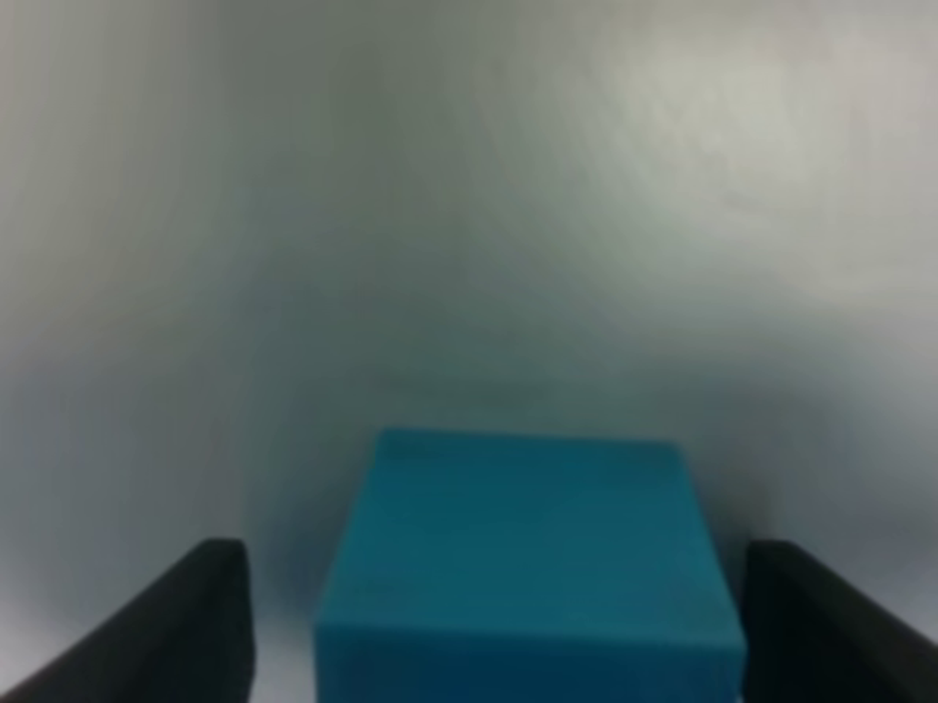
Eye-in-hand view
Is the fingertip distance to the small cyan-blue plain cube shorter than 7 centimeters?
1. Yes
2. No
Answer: 1. Yes
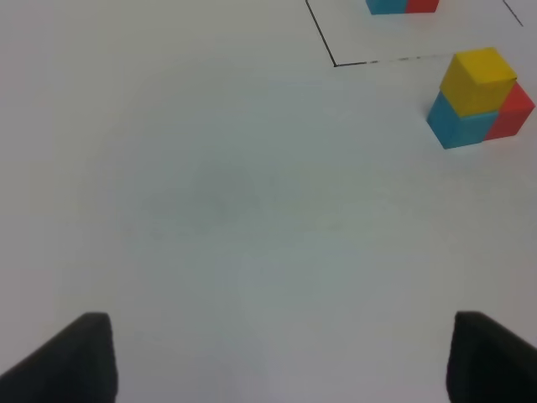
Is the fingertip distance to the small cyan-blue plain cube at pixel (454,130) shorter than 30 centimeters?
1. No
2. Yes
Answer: 1. No
